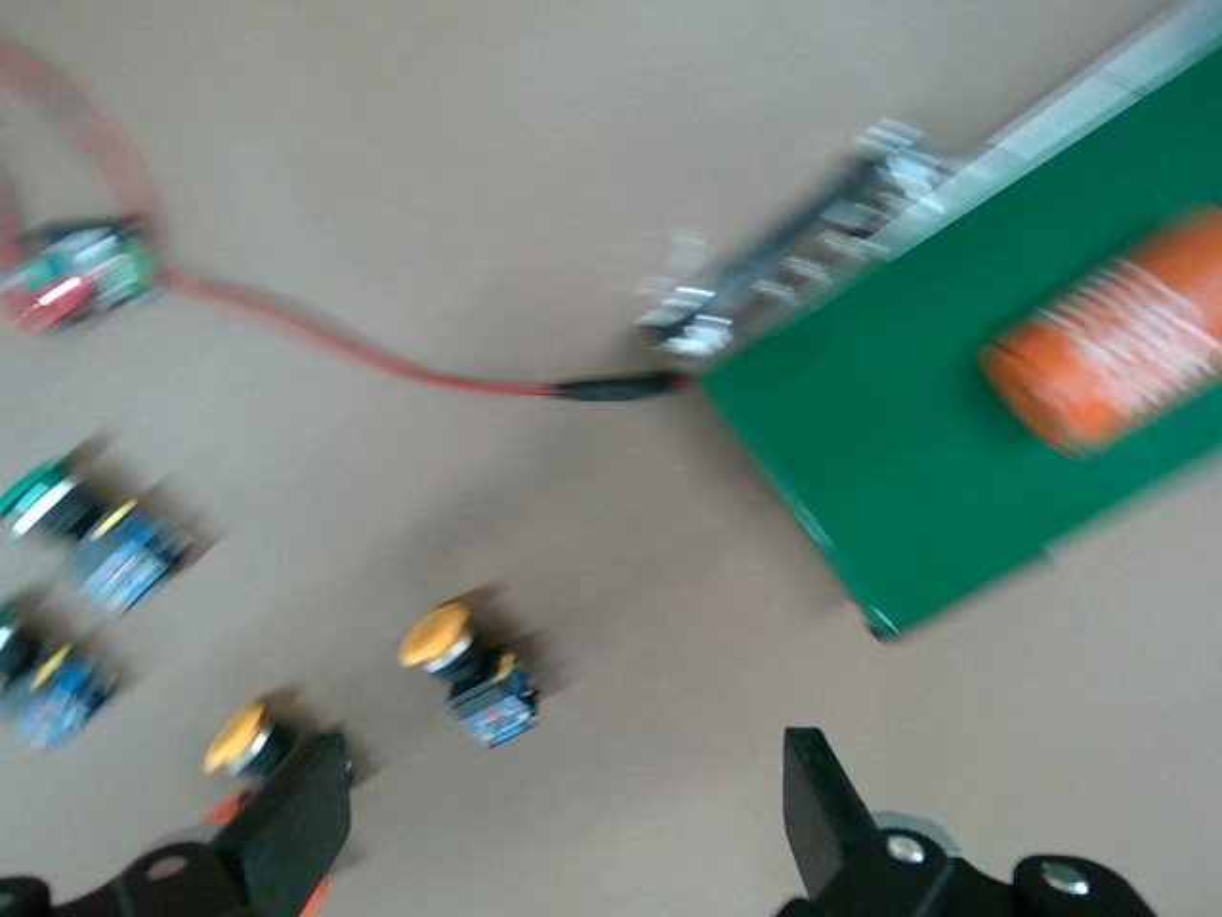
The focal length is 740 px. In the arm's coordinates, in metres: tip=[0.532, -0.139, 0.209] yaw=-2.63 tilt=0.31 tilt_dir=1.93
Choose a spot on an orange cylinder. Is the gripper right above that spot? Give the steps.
Orange cylinder: pixel (1127, 344)
Going straight down, the gripper lands at: (616, 423)
Offset right in the picture ≈ 0.185 m
Offset up in the picture ≈ 0.058 m
Picture right, in the arm's axes = (cos(yaw), sin(yaw)) = (cos(-2.63), sin(-2.63)) = (-0.872, -0.490)
Picture up, in the arm's axes = (-sin(yaw), cos(yaw)) = (0.490, -0.872)
Move = offset right × picture right + offset up × picture up = 0.185 × (-0.872, -0.490) + 0.058 × (0.490, -0.872) = (-0.133, -0.141) m
Target = tip + move = (0.532, -0.139) + (-0.133, -0.141) = (0.399, -0.280) m
Distance to move = √((-0.133)² + (-0.141)²) = 0.194 m
Lined up (within 0.02 m)? 0.194 ≥ 0.02, so no
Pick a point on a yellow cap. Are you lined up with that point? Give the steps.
Yellow cap: pixel (443, 625)
Going straight down, the gripper lands at: (616, 423)
Offset right in the picture ≈ -0.091 m
Offset up in the picture ≈ -0.103 m
Picture right, in the arm's axes = (cos(yaw), sin(yaw)) = (cos(-2.63), sin(-2.63)) = (-0.872, -0.490)
Picture up, in the arm's axes = (-sin(yaw), cos(yaw)) = (0.490, -0.872)
Move = offset right × picture right + offset up × picture up = -0.091 × (-0.872, -0.490) + (-0.103) × (0.490, -0.872) = (0.029, 0.134) m
Target = tip + move = (0.532, -0.139) + (0.029, 0.134) = (0.561, -0.005) m
Distance to move = √(0.029² + 0.134²) = 0.137 m
Lined up (within 0.02 m)? 0.137 ≥ 0.02, so no
